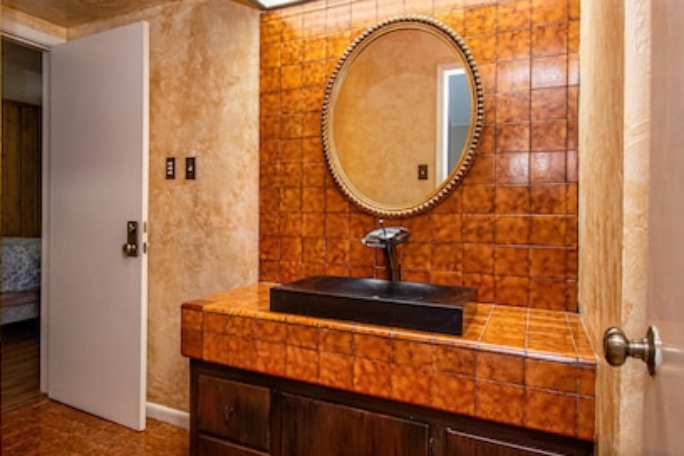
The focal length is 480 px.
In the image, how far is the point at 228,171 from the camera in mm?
2390

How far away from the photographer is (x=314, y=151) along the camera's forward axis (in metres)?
2.21

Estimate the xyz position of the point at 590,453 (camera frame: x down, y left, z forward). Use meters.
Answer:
(0.61, -0.65, 1.43)

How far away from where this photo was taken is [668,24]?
733 mm

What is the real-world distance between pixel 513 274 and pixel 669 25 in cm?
129

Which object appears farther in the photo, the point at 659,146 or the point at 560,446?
the point at 560,446

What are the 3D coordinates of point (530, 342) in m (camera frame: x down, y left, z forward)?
(0.33, -0.53, 1.51)

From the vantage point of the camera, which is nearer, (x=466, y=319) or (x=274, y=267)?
(x=466, y=319)

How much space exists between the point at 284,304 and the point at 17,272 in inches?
137

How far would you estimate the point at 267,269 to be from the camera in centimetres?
233

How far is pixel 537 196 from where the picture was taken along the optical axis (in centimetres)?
188

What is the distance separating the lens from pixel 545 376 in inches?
55.6

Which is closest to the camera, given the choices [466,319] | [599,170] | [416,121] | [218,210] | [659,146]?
[659,146]

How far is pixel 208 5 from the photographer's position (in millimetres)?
2412

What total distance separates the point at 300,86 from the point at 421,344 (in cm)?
130

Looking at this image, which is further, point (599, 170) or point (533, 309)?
point (533, 309)

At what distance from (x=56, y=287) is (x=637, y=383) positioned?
9.33 ft

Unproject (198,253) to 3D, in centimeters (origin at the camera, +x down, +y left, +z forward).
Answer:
(14, 78, 250)

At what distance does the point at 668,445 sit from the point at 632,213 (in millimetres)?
440

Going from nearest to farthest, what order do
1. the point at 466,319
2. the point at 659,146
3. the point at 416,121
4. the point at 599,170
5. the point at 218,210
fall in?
the point at 659,146 → the point at 599,170 → the point at 466,319 → the point at 416,121 → the point at 218,210

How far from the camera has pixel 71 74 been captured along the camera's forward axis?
2.59 meters

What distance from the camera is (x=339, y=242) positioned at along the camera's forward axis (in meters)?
2.17

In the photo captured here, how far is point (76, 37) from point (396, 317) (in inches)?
105
